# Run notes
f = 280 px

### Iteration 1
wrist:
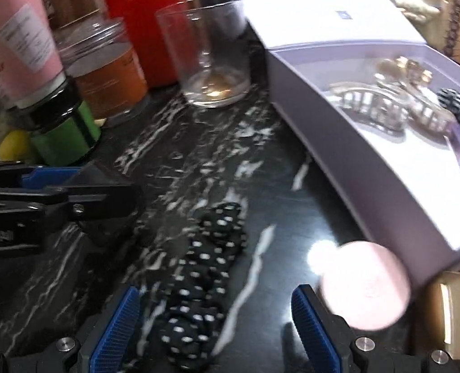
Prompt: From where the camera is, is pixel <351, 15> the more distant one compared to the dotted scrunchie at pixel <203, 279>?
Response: Yes

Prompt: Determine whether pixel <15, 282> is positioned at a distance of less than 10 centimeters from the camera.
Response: No


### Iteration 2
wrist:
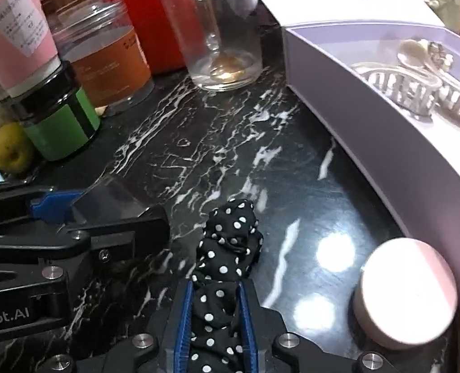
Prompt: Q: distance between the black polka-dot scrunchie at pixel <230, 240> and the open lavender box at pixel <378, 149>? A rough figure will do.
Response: 10 centimeters

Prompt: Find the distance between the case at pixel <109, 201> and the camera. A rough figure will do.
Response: 14 centimeters

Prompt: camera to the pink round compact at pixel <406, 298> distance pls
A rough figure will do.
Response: 9 centimeters

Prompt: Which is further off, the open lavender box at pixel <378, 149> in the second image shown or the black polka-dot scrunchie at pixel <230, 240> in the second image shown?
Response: The open lavender box

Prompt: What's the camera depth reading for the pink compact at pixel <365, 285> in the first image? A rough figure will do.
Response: 12 centimeters

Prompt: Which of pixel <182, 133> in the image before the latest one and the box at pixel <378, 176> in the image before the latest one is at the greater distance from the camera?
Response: Pixel <182, 133> in the image before the latest one

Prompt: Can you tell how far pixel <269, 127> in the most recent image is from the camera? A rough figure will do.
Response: 21 centimeters

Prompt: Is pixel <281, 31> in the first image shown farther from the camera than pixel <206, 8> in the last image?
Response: Yes

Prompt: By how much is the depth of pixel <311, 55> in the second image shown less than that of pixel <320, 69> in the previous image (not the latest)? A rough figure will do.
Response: 8 centimeters

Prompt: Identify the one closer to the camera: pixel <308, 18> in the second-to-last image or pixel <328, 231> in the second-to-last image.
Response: Pixel <328, 231> in the second-to-last image

